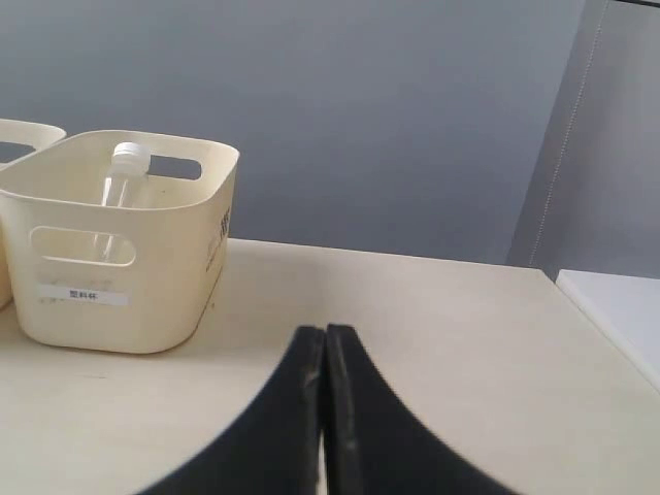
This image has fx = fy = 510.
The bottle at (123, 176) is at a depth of 61cm.
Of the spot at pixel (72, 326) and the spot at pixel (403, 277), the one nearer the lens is the spot at pixel (72, 326).
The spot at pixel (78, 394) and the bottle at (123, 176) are 28cm apart.
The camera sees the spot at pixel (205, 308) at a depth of 54cm.
